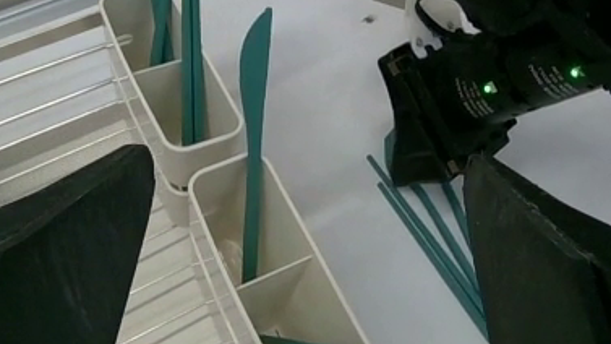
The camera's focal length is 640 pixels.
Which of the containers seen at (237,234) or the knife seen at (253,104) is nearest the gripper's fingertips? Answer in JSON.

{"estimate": "knife"}

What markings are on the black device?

It has small lines of pale printed text.

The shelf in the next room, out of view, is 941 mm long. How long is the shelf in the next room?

941 mm

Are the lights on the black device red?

No, the lights are green.

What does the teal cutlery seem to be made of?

Plastic

